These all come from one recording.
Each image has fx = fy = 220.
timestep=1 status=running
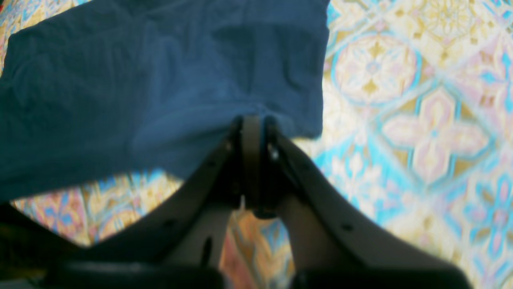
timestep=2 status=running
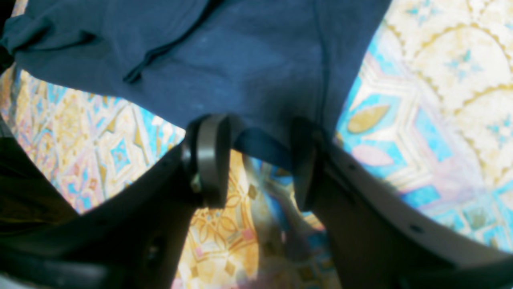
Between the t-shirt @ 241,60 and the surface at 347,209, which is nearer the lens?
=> surface at 347,209
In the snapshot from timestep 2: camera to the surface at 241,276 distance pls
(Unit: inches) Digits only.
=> 5.2
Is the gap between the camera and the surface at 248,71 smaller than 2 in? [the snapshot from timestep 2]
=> No
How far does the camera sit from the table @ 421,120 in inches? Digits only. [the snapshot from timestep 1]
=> 8.3
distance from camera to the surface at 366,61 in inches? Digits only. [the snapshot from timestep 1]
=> 9.3
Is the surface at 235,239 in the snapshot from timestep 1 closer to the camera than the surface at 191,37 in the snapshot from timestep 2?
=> No
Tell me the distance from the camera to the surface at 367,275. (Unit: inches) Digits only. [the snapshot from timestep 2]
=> 2.6
